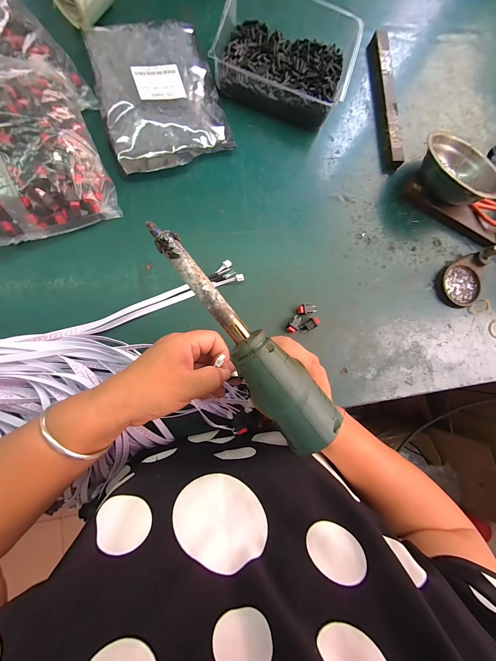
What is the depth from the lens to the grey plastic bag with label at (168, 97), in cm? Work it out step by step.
Opposite edges: (131, 23), (177, 167)
Physical span across the line of sight ≈ 20.6 cm
Span in pixels = √((177 − 131)² + (167 − 23)²) = 151 px
Focal length ≈ 260 px
Depth = focal length × physical span / span in pixels = 260 × 20.6 / 151 = 35.5 cm
